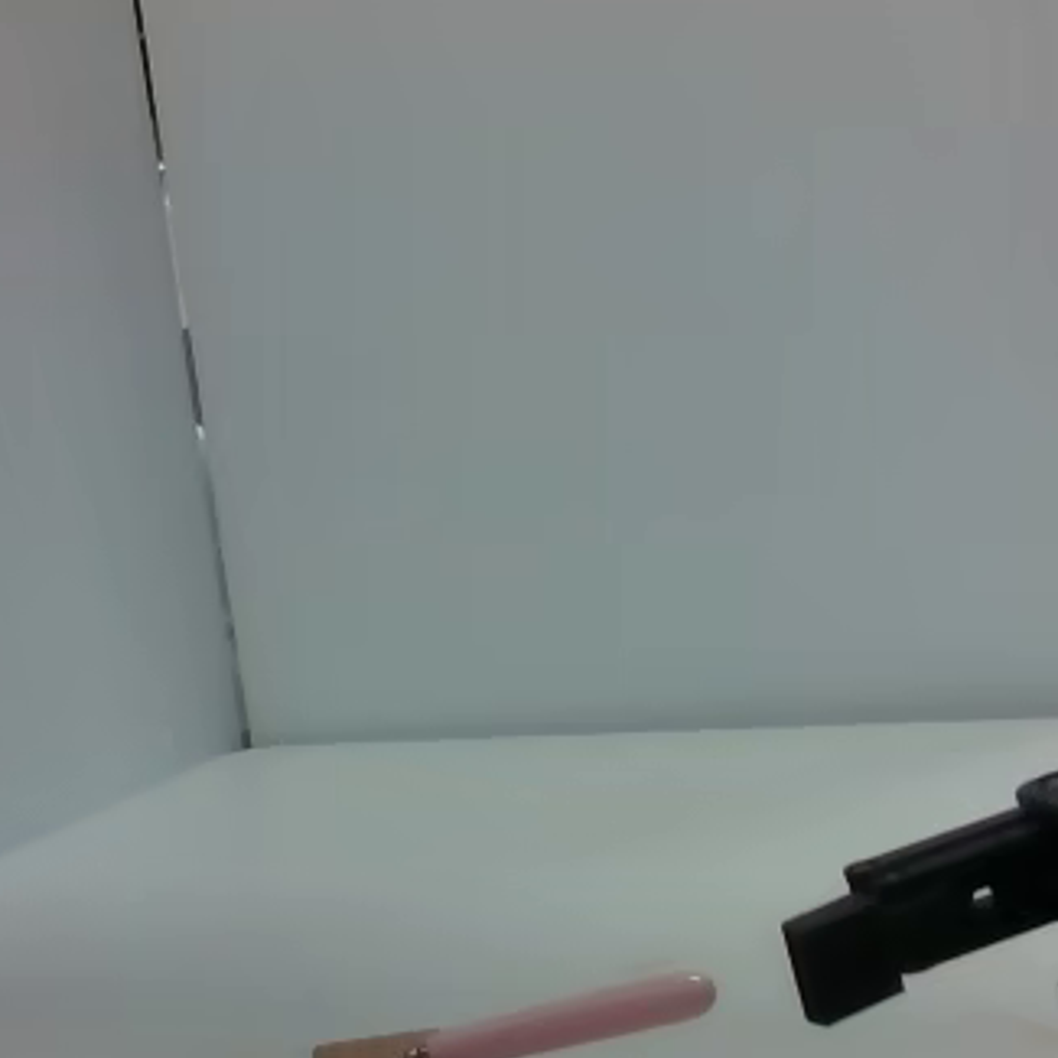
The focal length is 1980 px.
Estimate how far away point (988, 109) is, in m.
0.730
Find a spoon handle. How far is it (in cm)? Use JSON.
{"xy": [665, 1001], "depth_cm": 37.6}
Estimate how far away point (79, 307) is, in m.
0.835
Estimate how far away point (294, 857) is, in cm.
72.5
